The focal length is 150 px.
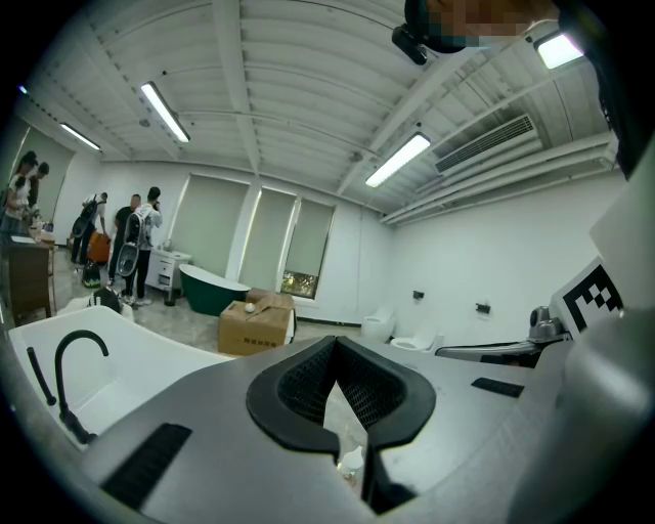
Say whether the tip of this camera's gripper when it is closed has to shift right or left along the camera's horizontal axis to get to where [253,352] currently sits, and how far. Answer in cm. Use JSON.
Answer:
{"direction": "left", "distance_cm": 83.2}

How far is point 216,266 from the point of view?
255.0 centimetres

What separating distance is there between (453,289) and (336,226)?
2358 millimetres

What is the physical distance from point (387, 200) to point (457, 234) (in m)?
1.57

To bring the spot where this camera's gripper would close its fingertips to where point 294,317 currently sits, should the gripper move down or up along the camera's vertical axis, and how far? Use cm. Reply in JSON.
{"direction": "down", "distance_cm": 55.8}

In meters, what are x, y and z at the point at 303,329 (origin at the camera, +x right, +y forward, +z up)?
(-0.488, 2.540, -1.181)

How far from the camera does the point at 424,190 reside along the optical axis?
2188 millimetres

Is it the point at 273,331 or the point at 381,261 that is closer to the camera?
the point at 273,331

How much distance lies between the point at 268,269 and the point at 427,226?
3.06 meters

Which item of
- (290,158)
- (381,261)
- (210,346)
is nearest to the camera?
(210,346)

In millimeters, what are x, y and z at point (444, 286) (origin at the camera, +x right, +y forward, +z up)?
(1650, 1957, -363)

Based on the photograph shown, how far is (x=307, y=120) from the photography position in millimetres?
1476

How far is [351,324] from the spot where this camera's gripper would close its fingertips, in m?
3.34

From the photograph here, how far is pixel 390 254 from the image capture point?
3415mm

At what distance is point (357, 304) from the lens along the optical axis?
319.9 cm

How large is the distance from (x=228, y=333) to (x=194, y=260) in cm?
209.2

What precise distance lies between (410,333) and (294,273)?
7.841 ft

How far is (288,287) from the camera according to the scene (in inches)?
117.30

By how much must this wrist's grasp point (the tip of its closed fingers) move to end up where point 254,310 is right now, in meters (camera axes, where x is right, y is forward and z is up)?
(-0.873, 1.478, -0.502)

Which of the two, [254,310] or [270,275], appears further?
[270,275]

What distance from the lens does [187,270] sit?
6.229 feet

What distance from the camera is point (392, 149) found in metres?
1.65

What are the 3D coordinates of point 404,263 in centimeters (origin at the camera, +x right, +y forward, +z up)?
(144.6, 289.6, -4.6)

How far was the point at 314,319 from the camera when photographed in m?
2.98

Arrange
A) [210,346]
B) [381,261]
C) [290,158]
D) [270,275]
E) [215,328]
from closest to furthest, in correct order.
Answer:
[210,346], [215,328], [290,158], [270,275], [381,261]

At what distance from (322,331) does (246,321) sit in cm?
157.6
